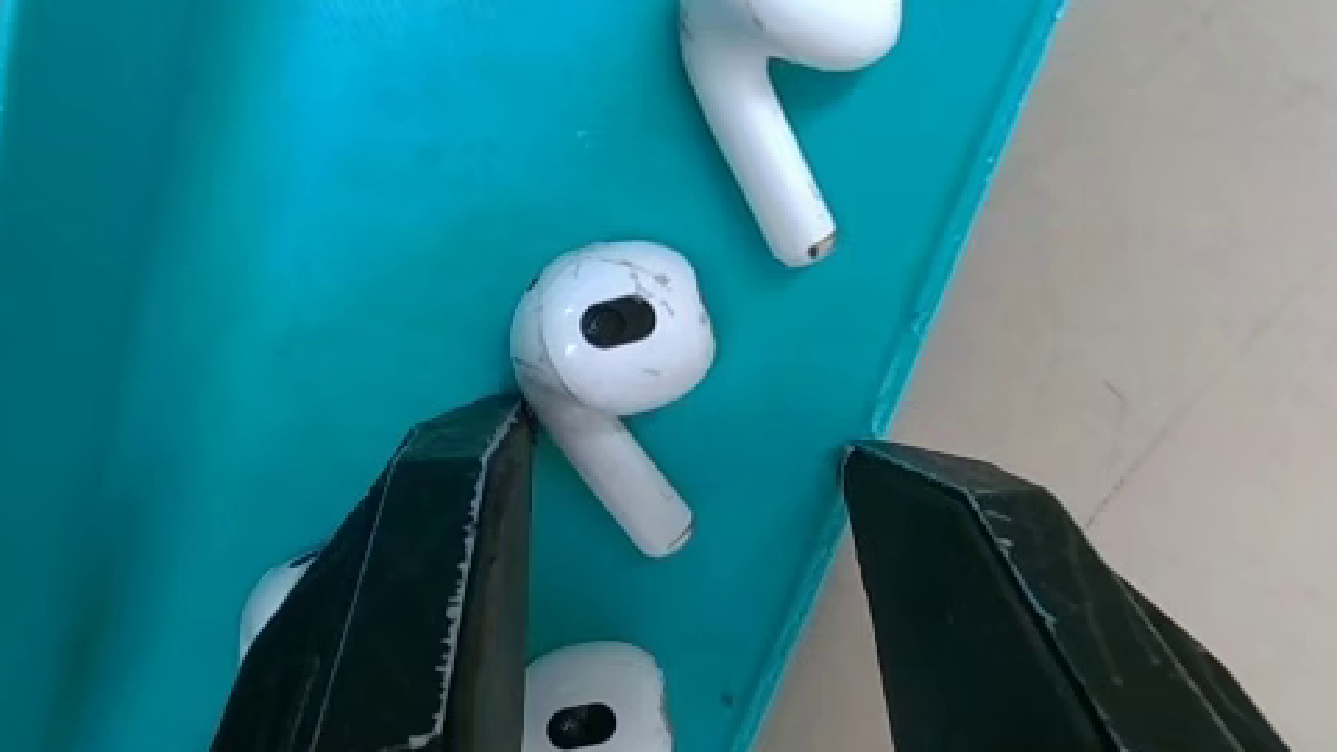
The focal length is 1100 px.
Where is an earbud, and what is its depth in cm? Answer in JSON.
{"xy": [611, 338], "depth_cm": 9.5}
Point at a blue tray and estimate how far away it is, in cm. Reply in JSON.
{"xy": [332, 65], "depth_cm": 10.0}
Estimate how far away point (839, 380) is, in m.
0.109
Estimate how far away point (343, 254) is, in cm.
10.4
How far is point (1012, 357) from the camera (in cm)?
11.6
